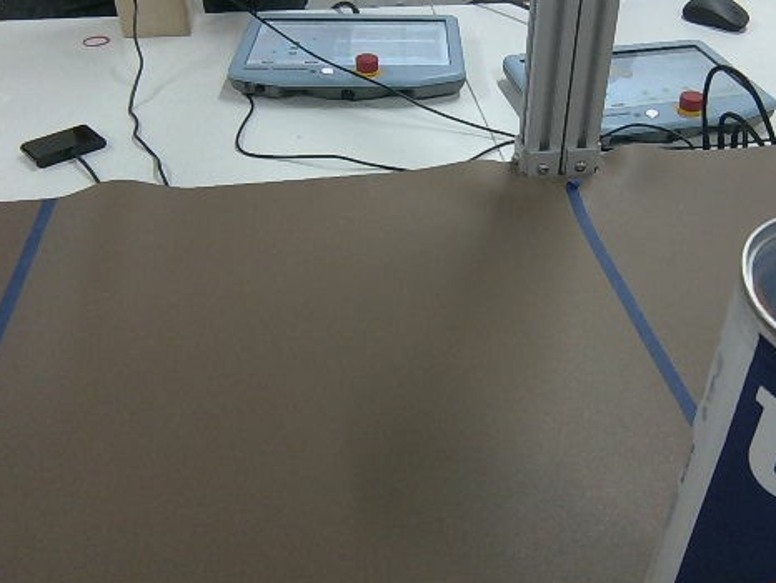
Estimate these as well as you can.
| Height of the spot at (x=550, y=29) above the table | 129 mm |
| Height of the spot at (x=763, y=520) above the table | 150 mm |
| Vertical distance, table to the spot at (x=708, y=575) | 112 mm |
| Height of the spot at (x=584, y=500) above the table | 0 mm |
